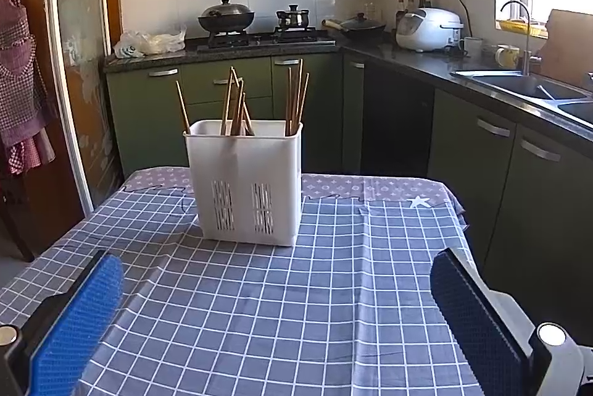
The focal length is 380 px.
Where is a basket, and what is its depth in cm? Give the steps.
Position in the image: (245, 180)
Edge pixels: (192, 181), (300, 183)
Size in pixels = √((300 - 192)² + (183 - 181)²) = 108 px
Real size ≈ 14.1 cm
Distance = focal length × real size / size in pixels = 380 × 14.1 / 108 = 49.6 cm
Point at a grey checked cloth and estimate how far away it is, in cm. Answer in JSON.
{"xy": [263, 394], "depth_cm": 28.8}
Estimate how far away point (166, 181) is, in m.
0.706
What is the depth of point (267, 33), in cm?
227.8
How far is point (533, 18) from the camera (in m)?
1.276
